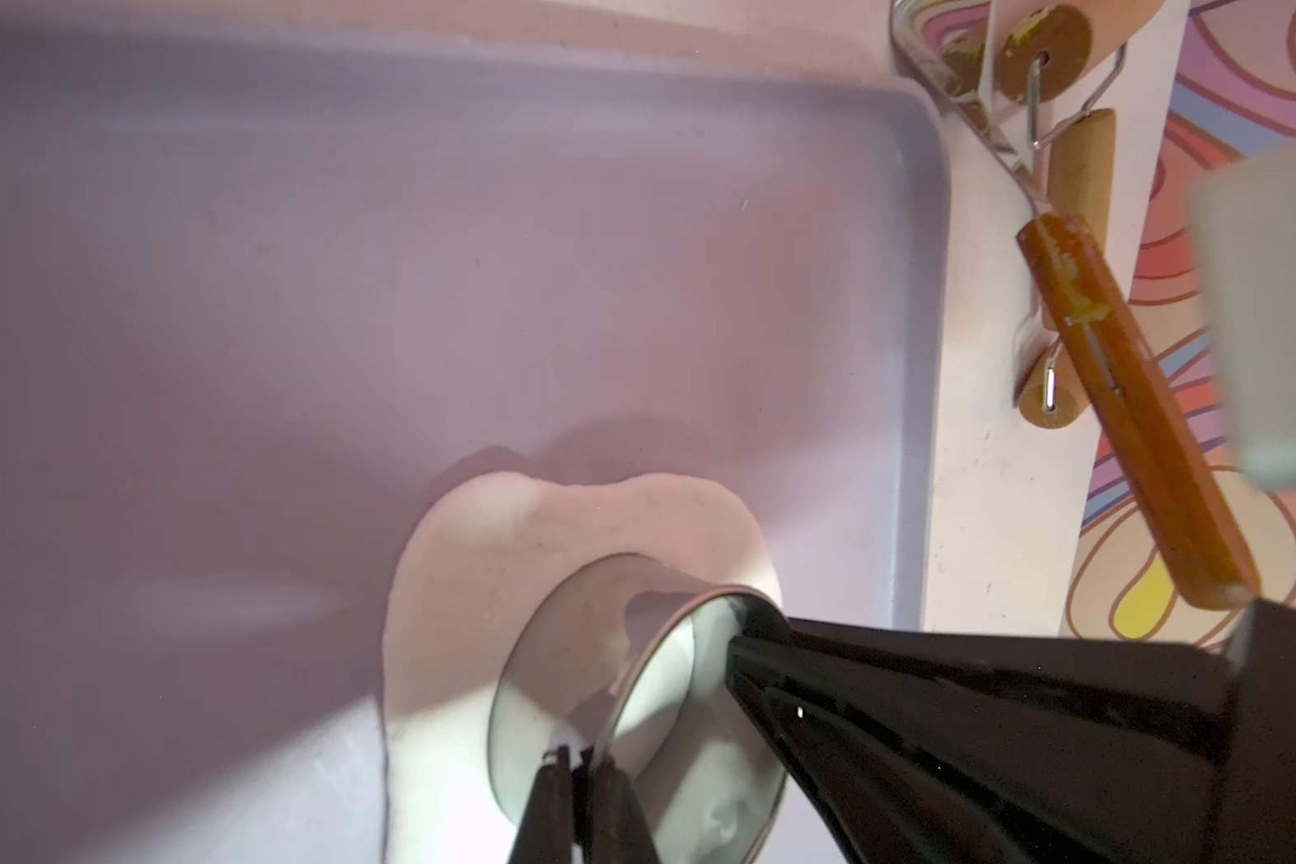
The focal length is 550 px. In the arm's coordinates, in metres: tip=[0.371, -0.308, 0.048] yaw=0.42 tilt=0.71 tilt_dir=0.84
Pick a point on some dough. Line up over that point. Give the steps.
Dough: pixel (467, 583)
Spot straight below the gripper: (481, 707)
Error right in the picture ~ -0.003 m
Error up in the picture ~ 0.028 m
Picture right, in the arm's axes = (cos(yaw), sin(yaw)) = (cos(0.42), sin(0.42)) = (0.913, 0.408)
Picture up, in the arm's axes = (-sin(yaw), cos(yaw)) = (-0.408, 0.913)
Move = error right * picture right + error up * picture up = -0.003 * (0.913, 0.408) + 0.028 * (-0.408, 0.913) = (-0.014, 0.024) m
New position = tip + move = (0.371, -0.308) + (-0.014, 0.024) = (0.357, -0.284) m
Length of the move = sqrt((-0.014)**2 + 0.024**2) = 0.028 m
Lined up already (within 0.02 m)? 0.028 >= 0.02, so no
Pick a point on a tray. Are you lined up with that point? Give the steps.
Tray: pixel (125, 343)
Spot straight below the gripper: (481, 707)
Error right in the picture ~ -0.051 m
Error up in the picture ~ 0.071 m
Picture right, in the arm's axes = (cos(yaw), sin(yaw)) = (cos(0.42), sin(0.42)) = (0.913, 0.408)
Picture up, in the arm's axes = (-sin(yaw), cos(yaw)) = (-0.408, 0.913)
Move = error right * picture right + error up * picture up = -0.051 * (0.913, 0.408) + 0.071 * (-0.408, 0.913) = (-0.076, 0.044) m
New position = tip + move = (0.371, -0.308) + (-0.076, 0.044) = (0.295, -0.264) m
Length of the move = sqrt((-0.076)**2 + 0.044**2) = 0.088 m
Lined up (within 0.02 m)? 0.088 >= 0.02, so no
